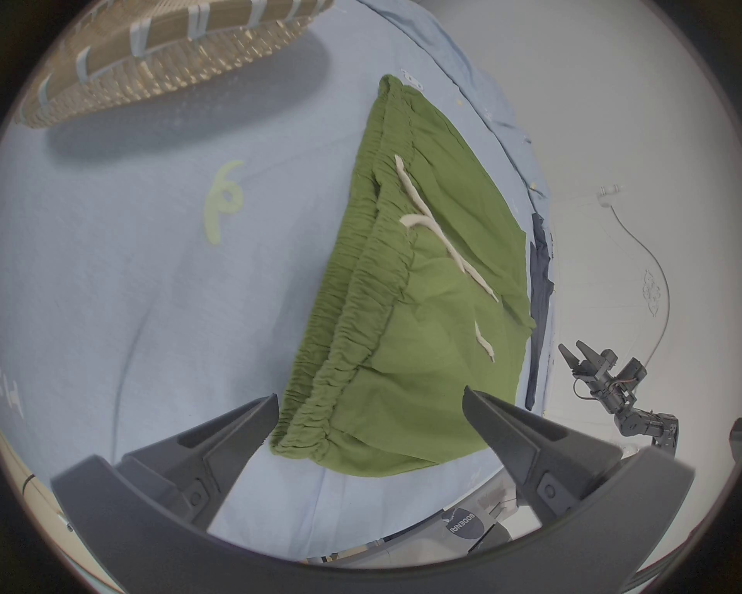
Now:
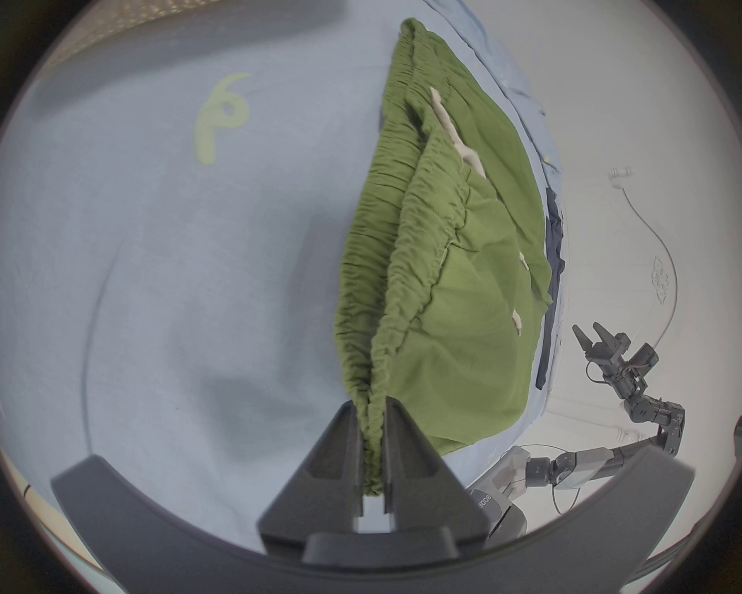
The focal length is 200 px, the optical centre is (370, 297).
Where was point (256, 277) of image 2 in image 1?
[250, 326]
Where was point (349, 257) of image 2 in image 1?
[315, 310]
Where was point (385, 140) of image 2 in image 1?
[348, 216]
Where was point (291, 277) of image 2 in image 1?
[274, 326]
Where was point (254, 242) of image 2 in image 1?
[248, 302]
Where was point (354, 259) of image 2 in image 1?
[319, 312]
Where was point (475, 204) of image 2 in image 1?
[418, 266]
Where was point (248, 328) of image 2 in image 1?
[244, 361]
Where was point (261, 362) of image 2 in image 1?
[252, 385]
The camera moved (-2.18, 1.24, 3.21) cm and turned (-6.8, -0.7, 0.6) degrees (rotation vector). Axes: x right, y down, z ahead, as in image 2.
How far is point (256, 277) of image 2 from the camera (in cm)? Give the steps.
Same point in image 1: (250, 326)
Lens distortion: too large to triangulate
Estimated depth ≈ 7.1 cm
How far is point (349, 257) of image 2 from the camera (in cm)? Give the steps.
Same point in image 1: (315, 310)
Lens distortion: small
Without the rotation = (315, 310) rotated by (6.8, 0.7, -0.6) degrees = (318, 287)
Parallax in x = 318 - 349 = -31 px
Pixels from centre = 318 - 370 = -52 px
Depth = (focal length · move right - pixels from centre · move ahead) / parallax = (200 · (-2.18) - (-52) · 3.21) / (-31) = (-436 - (-166.92)) / (-31) = -269.08 / (-31) = 8.7 cm
